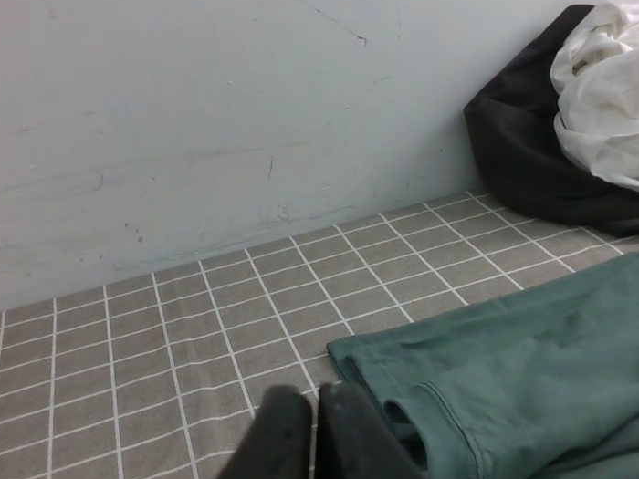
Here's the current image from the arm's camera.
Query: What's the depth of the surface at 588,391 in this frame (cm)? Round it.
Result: approx. 48 cm
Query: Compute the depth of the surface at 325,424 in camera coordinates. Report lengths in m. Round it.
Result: approx. 0.10 m
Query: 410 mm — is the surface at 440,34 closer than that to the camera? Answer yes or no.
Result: no
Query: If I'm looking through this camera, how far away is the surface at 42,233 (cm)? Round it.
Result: approx. 77 cm
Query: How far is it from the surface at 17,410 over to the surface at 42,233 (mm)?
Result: approx. 190 mm
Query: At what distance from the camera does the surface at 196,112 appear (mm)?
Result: approx. 748 mm
